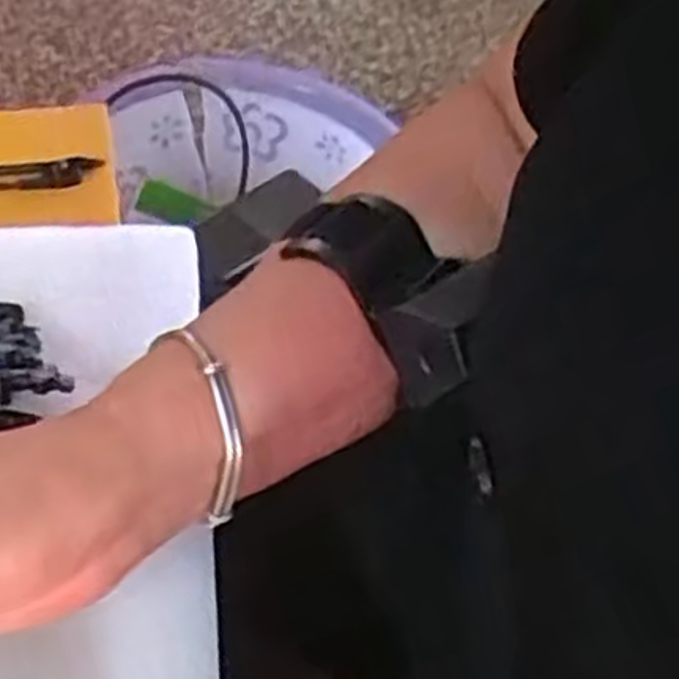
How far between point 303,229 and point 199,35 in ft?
3.31

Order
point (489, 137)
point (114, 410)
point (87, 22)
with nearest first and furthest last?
point (114, 410)
point (489, 137)
point (87, 22)

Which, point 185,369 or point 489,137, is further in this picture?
point 489,137

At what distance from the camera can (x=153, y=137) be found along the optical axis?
0.84 m

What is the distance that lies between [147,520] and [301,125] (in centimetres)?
57.8

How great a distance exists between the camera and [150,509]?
0.31 m

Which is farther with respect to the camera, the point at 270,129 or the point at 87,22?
the point at 87,22

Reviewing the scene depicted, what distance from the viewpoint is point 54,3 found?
1.34 meters

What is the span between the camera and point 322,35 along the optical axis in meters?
1.35

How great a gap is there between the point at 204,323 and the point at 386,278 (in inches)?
2.44

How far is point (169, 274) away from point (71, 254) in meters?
0.04

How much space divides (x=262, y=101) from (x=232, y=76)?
29 mm

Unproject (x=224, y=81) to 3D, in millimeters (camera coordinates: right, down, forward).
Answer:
(-88, -195, 831)

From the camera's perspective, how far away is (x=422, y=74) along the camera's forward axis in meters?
1.31

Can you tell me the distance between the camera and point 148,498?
306 mm

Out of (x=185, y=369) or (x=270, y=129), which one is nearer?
(x=185, y=369)

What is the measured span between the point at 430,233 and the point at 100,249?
6.38 inches

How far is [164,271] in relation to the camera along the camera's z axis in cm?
46.8

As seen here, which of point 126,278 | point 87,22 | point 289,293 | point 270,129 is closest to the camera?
point 289,293

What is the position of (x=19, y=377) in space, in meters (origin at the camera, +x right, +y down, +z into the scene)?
(-0.122, 0.014, 0.400)

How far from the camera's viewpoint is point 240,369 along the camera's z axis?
32.8cm

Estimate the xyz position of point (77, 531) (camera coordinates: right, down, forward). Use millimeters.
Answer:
(-73, 53, 291)

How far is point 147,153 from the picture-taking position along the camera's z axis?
848mm
